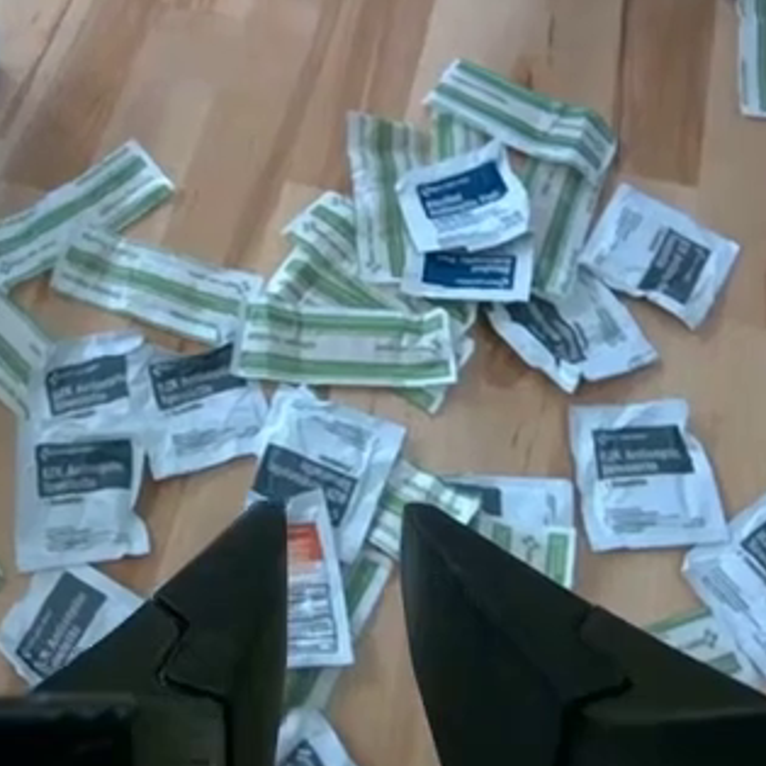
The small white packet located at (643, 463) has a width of 0.051 m.
